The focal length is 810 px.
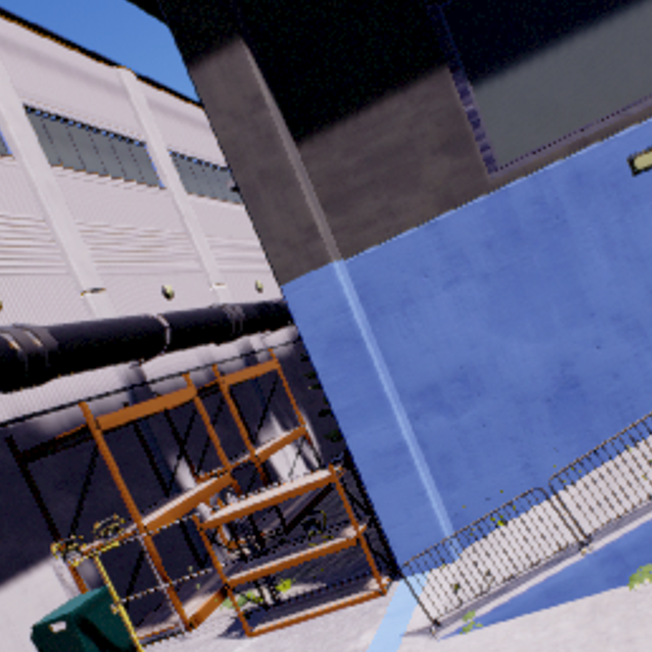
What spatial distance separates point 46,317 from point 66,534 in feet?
17.2

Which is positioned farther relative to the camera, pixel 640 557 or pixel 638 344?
pixel 638 344

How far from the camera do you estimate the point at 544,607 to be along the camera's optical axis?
9059 mm

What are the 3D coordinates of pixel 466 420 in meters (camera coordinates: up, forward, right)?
(-1.56, 12.69, 2.24)

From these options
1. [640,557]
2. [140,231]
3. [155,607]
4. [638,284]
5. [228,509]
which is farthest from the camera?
[140,231]

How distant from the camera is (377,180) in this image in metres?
12.9

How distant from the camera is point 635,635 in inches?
296

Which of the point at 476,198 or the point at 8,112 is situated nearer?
the point at 476,198

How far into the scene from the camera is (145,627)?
1587cm

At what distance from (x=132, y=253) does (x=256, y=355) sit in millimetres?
6953

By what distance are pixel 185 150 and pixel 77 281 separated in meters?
12.3

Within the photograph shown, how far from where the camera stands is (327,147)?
13.0 m

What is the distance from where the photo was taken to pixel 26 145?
2091cm

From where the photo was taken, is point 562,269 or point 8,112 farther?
point 8,112

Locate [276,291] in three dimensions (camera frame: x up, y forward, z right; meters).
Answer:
(1.12, 34.54, -1.97)

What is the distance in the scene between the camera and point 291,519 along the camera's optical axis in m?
21.4

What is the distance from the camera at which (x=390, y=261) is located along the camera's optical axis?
12872 mm

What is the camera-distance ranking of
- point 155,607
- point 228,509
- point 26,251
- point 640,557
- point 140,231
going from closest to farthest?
1. point 640,557
2. point 228,509
3. point 155,607
4. point 26,251
5. point 140,231

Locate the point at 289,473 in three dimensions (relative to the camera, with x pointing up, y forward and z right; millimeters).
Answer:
(-4848, 25514, -1140)

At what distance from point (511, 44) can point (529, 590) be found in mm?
7728

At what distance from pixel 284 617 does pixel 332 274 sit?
5685 mm

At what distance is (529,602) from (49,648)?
8691 mm

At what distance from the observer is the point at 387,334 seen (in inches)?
510
